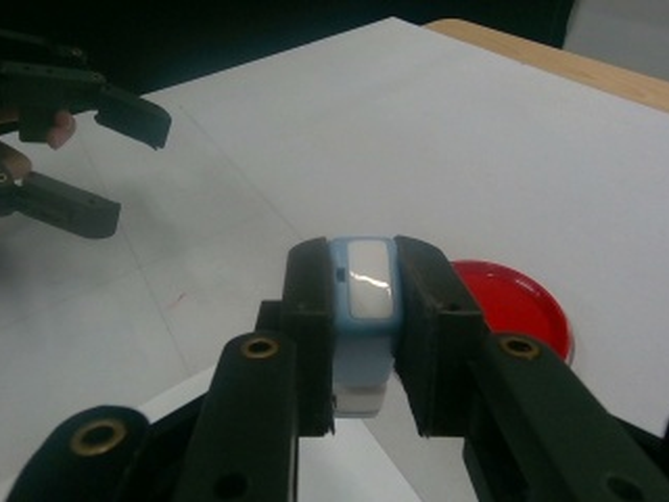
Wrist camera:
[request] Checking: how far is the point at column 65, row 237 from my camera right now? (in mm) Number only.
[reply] 297
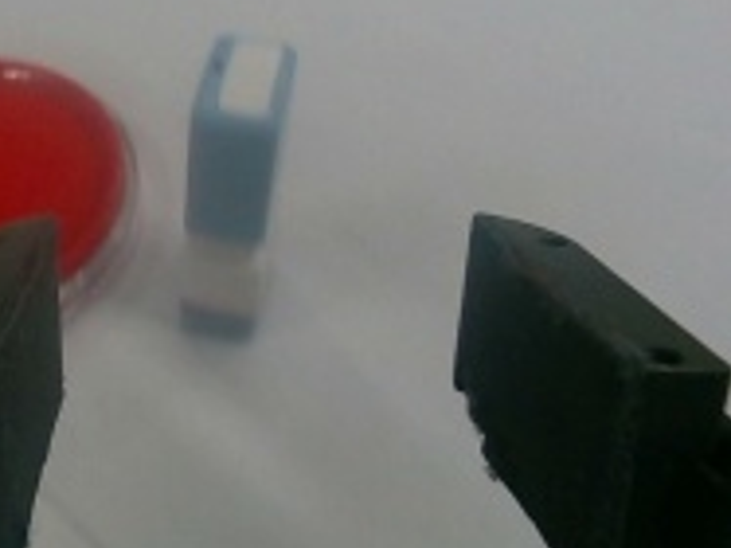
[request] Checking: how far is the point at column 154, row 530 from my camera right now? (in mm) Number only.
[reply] 151
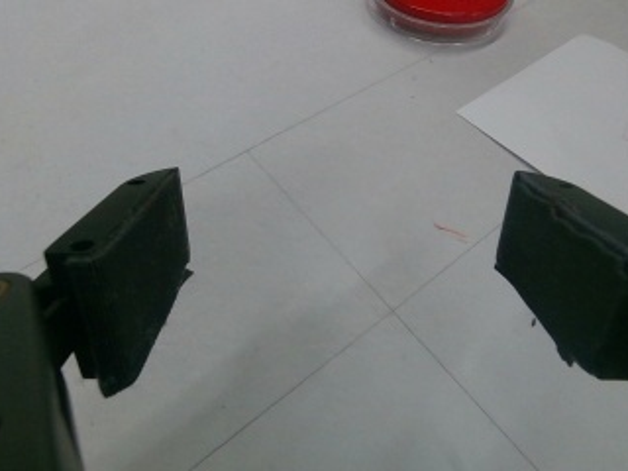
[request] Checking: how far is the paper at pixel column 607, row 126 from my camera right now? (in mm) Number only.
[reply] 196
